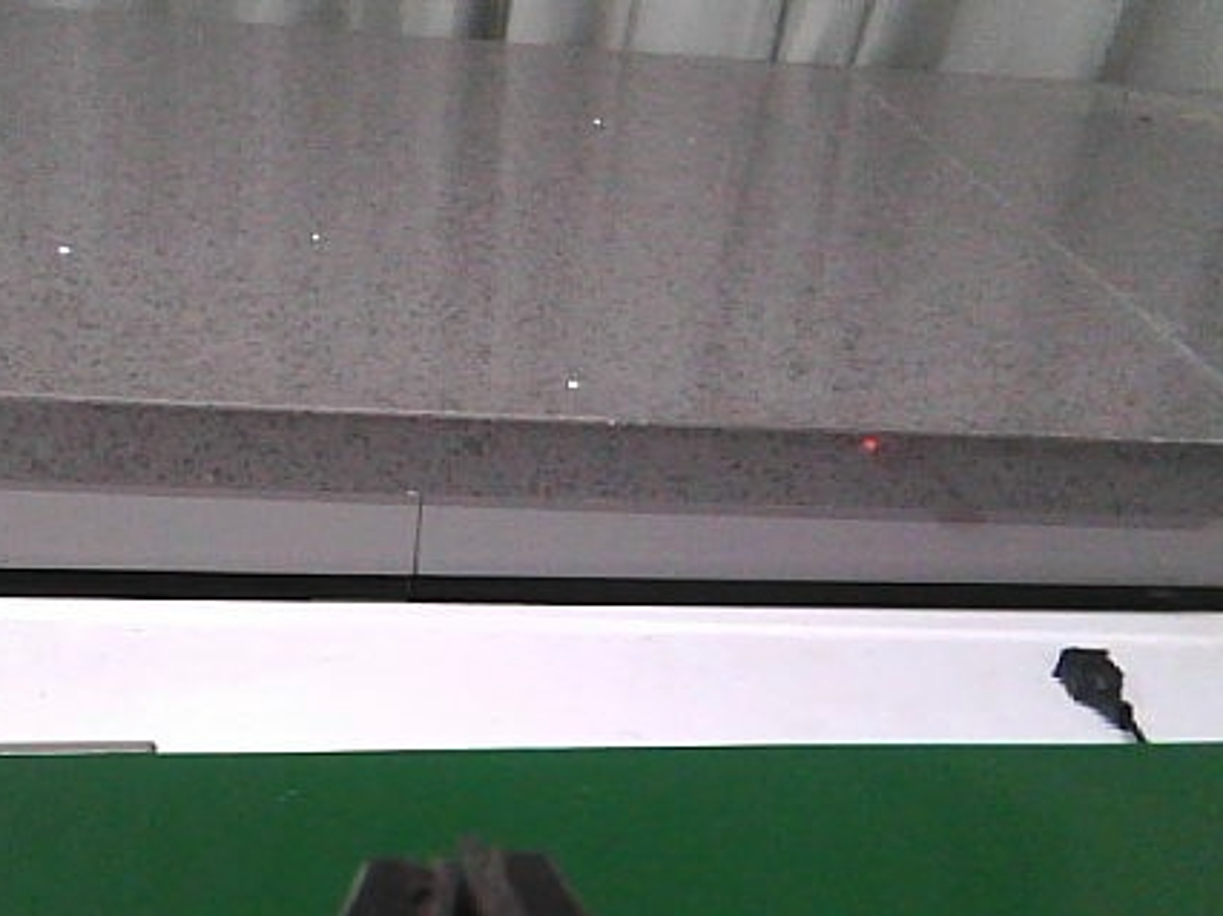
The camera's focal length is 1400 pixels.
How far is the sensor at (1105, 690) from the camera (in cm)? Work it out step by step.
Physical span ≈ 4.0 cm
Opposite edges: (1064, 649), (1133, 718)
Span in pixels = √((1133 - 1064)² + (718 - 649)²) = 98 px
Depth = focal length × physical span / span in pixels = 1400 × 4.0 / 98 = 57.1 cm
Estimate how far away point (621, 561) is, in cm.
64.0
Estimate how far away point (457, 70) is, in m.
1.020
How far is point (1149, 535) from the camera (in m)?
0.660
